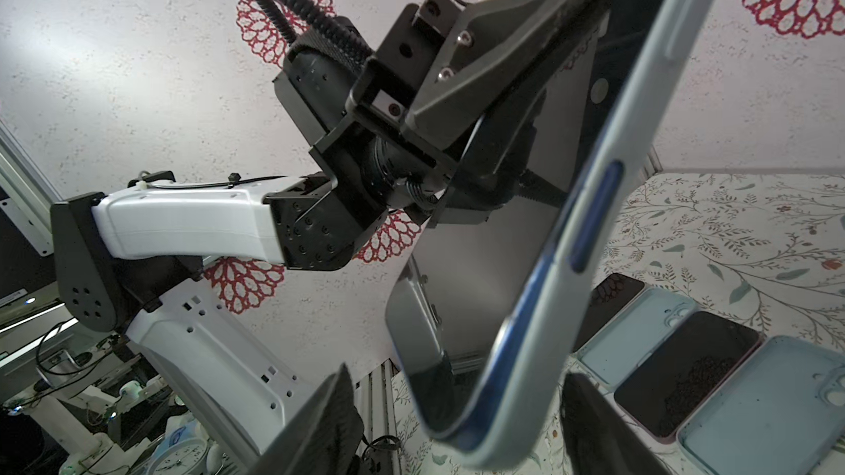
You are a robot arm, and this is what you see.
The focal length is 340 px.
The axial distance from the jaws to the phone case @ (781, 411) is 4.8in.
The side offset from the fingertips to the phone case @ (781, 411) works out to 10.6in to the right.
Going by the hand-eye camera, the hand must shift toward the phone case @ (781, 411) down.
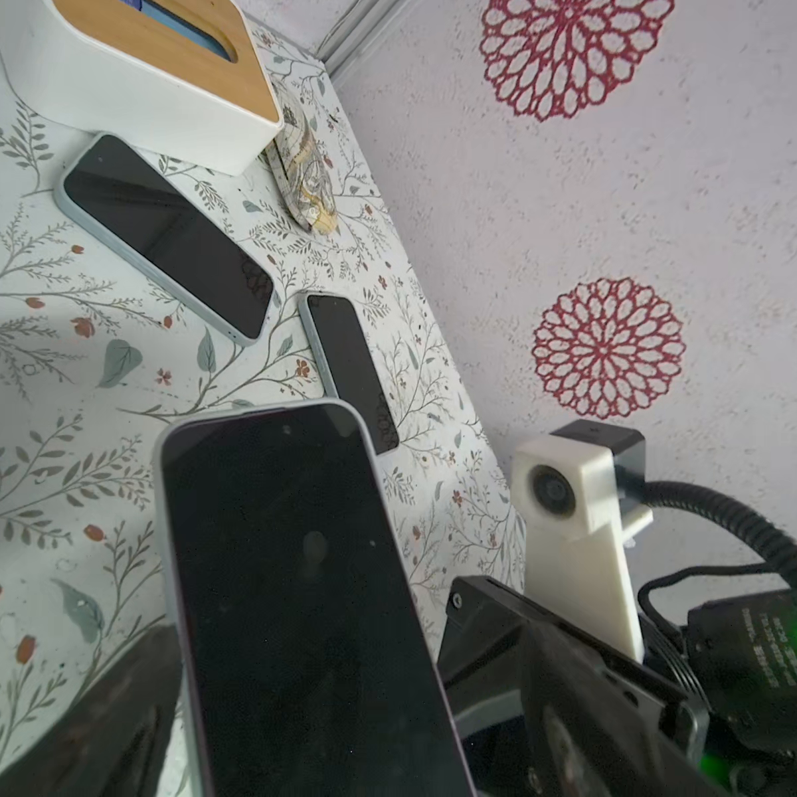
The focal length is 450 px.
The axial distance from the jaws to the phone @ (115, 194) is 9.4in.
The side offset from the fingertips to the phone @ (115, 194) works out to 5.9in to the left.
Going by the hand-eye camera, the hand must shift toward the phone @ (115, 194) up.
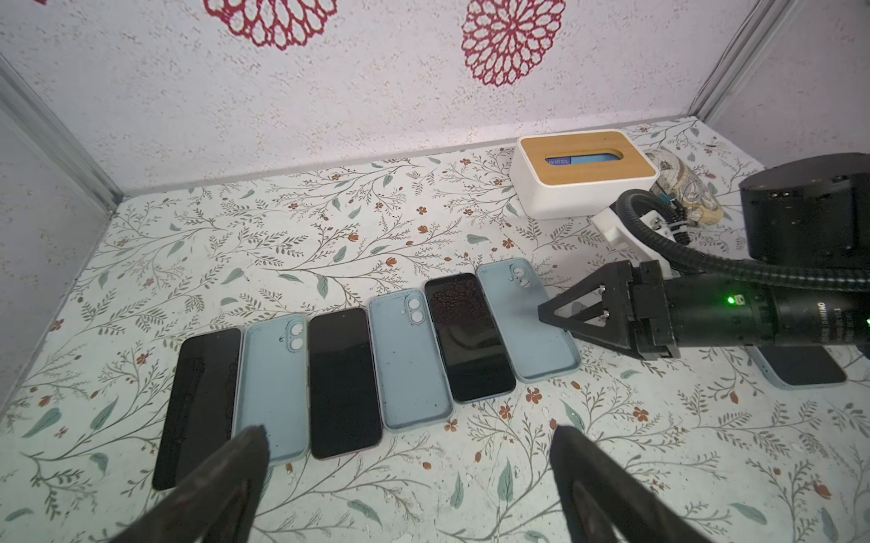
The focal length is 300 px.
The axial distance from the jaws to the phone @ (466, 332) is 8.8in.
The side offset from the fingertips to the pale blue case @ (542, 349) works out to 5.7in to the right.
